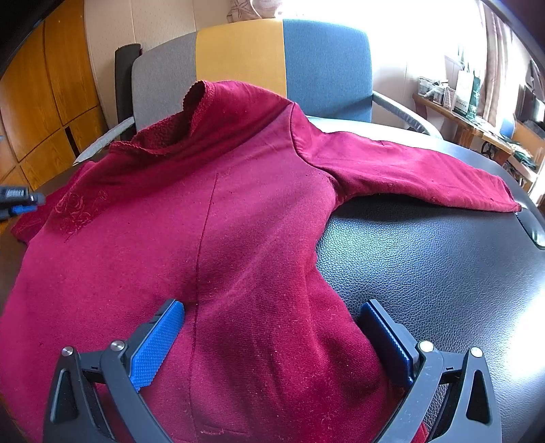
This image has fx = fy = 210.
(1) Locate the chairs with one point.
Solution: (x=323, y=64)
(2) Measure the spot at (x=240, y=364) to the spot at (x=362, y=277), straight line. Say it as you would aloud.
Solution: nine centimetres
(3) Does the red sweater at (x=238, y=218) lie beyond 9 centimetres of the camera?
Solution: yep
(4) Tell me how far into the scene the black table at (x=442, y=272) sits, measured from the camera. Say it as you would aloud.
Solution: twelve centimetres
